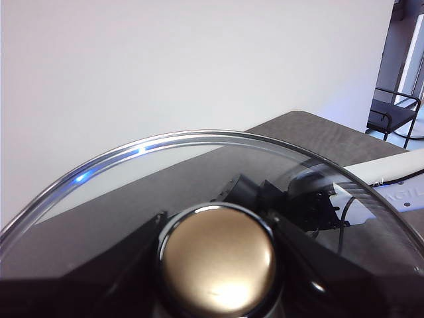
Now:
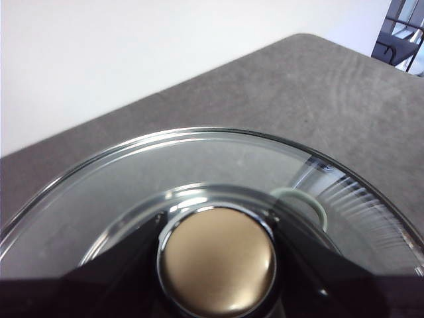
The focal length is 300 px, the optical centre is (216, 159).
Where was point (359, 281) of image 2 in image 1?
on the gripper
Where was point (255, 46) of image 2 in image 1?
[258, 122]
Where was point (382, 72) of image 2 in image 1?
[355, 138]
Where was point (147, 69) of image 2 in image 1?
hidden
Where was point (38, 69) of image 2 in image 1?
[110, 143]
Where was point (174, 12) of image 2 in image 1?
[197, 104]
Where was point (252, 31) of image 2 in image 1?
[255, 112]
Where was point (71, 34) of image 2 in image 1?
[132, 121]
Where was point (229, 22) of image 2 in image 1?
[236, 107]
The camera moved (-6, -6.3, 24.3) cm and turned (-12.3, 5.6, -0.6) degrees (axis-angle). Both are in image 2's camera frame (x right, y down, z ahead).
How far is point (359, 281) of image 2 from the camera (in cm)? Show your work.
In image 1: it moves with the camera, so can't triangulate
Estimated depth ≈ 6.4 cm
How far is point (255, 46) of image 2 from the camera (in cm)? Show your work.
In image 1: (258, 122)
Lens distortion: small
Without the rotation = (258, 122) rotated by (12.3, -5.6, 0.6) degrees = (230, 55)
Parallax in x = 230 − 255 = -25 px
Pixels from centre = 230 − 216 = 14 px
Depth = (focal length × move right − pixels from centre × move ahead) / parallax = (300 × (-6) − 14 × 24.3) / (-25) = (-1800 − 340.2) / (-25) = -2140.2 / (-25) = 85.6 cm
